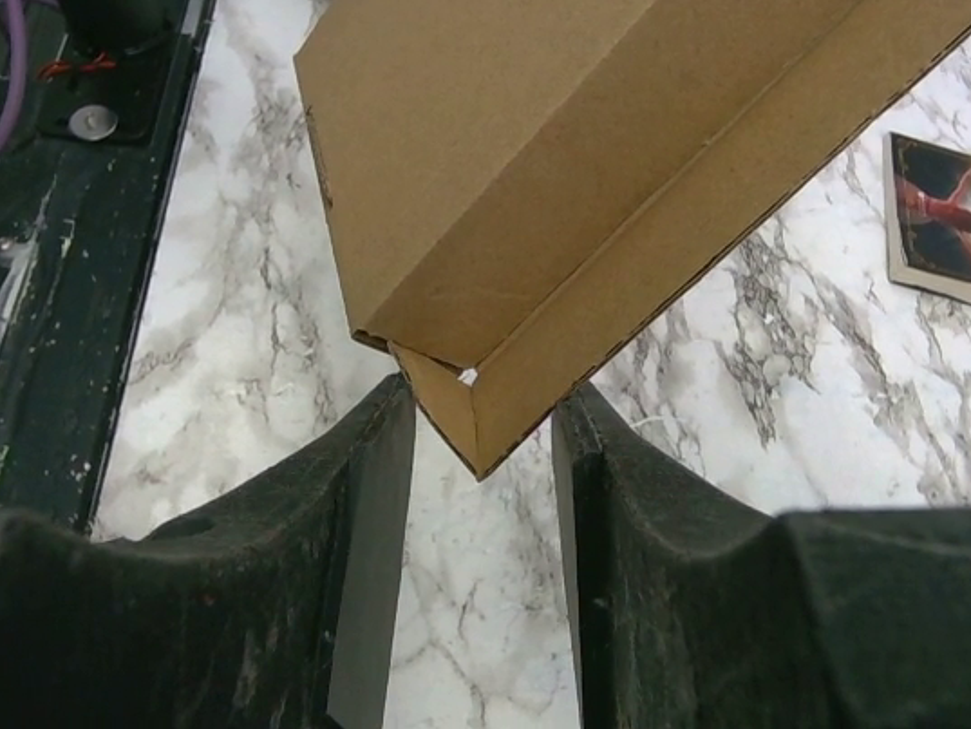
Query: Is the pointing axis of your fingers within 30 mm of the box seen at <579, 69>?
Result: no
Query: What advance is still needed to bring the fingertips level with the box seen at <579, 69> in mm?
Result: 26
